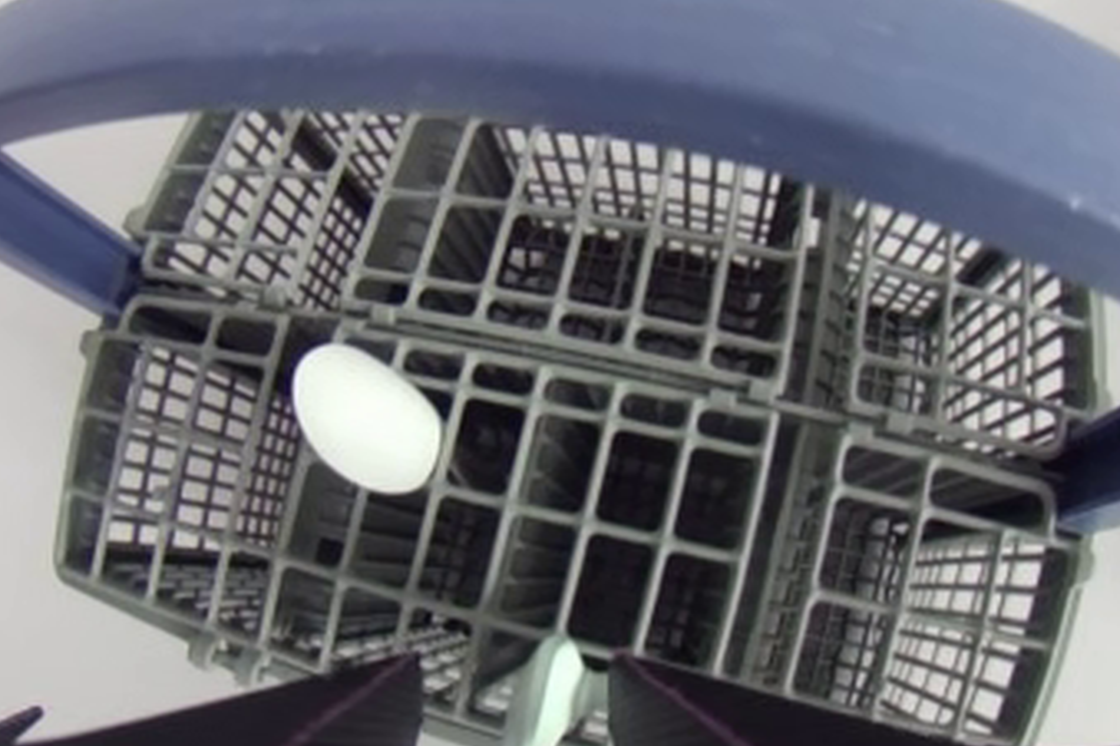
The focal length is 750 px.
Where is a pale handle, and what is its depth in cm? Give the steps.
Pixel: (553, 711)
Edge pixels: (504, 745), (586, 663)
Size in pixels = √((586 - 504)² + (745 - 663)²) = 116 px
True size ≈ 1.9 cm
Depth = focal length · true size / size in pixels = 750 · 1.9 / 116 = 12.3 cm
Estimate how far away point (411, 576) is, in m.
0.140
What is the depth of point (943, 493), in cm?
12.7
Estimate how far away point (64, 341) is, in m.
0.315
